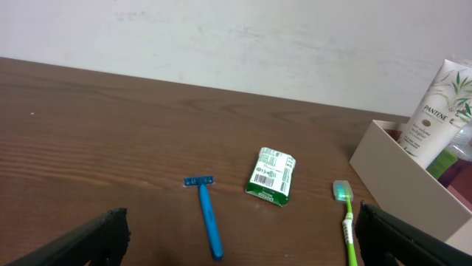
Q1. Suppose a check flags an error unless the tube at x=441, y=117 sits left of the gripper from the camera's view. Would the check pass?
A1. no

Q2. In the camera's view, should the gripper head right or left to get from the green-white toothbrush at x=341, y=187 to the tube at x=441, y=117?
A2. right

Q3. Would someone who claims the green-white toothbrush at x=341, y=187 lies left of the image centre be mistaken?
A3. yes

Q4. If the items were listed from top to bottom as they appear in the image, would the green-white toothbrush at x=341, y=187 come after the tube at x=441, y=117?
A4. yes

